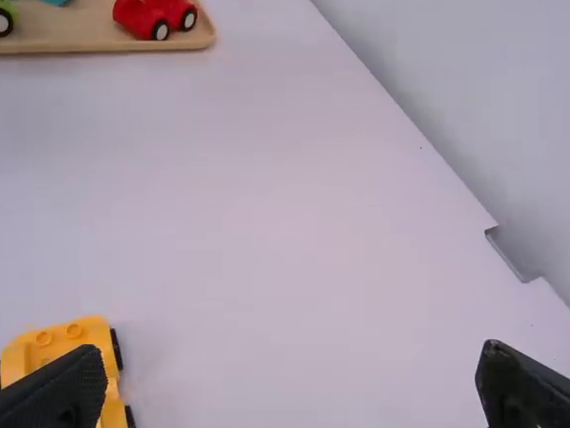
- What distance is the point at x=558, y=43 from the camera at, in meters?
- It's about 0.358 meters away.
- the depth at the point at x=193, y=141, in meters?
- The depth is 0.379 meters.
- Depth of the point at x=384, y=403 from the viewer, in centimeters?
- It's 27.1 centimeters away.
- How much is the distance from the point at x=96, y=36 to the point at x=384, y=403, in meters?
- I get 0.467 meters.
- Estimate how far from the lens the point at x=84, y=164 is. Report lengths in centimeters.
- It's roughly 33.2 centimeters from the lens.
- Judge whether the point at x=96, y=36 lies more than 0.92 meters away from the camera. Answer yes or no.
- No.
